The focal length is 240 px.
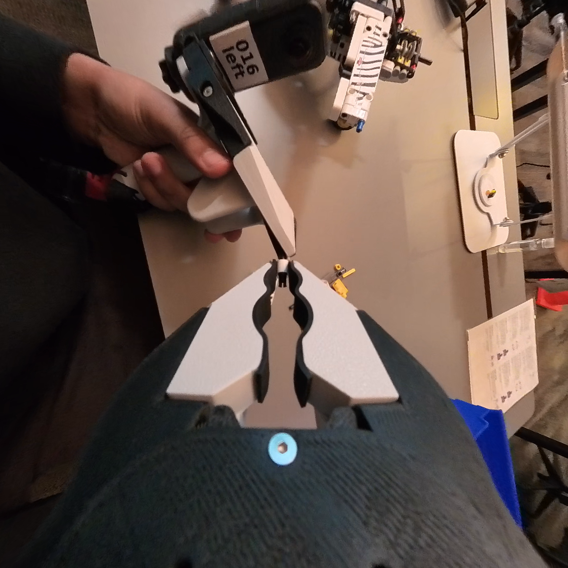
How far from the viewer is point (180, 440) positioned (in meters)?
0.051

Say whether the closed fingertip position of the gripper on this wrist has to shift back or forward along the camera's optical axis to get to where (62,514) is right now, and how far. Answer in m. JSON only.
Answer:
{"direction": "back", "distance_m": 0.108}

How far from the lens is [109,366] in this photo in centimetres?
26.5

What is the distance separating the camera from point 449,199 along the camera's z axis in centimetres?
42.8

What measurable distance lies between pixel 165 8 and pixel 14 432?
0.427m

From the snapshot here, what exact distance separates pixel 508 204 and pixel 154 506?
730 mm

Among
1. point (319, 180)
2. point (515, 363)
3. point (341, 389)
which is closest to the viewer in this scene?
point (341, 389)

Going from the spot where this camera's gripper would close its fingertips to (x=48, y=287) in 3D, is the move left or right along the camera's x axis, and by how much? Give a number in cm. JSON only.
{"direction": "left", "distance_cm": 18.8}

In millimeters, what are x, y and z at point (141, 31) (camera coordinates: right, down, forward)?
(-129, -230, 217)

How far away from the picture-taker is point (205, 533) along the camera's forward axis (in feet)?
0.129

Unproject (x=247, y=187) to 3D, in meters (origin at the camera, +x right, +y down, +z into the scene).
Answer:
(-0.022, -0.057, 0.141)

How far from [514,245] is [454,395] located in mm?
324

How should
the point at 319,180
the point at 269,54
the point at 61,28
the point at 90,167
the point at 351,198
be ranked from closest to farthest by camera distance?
the point at 269,54 < the point at 90,167 < the point at 319,180 < the point at 351,198 < the point at 61,28

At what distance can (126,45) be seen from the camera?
21.2 cm

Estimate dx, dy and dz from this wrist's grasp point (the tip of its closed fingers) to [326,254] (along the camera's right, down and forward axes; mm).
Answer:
(55, -24, 158)

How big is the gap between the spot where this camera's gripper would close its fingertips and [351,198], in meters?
0.225

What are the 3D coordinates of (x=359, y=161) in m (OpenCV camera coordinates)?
(0.105, -0.172, 0.334)

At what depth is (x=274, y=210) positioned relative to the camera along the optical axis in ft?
0.451

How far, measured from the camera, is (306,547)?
1.50 inches

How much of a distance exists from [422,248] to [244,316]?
39.8 cm

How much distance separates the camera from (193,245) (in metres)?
0.239

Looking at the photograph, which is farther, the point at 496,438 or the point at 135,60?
the point at 496,438

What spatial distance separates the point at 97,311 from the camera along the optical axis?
0.255m

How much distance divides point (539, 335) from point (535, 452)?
3.363 ft

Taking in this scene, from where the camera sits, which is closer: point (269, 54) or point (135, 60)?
point (269, 54)

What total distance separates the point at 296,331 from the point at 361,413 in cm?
23.4

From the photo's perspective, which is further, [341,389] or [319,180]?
[319,180]
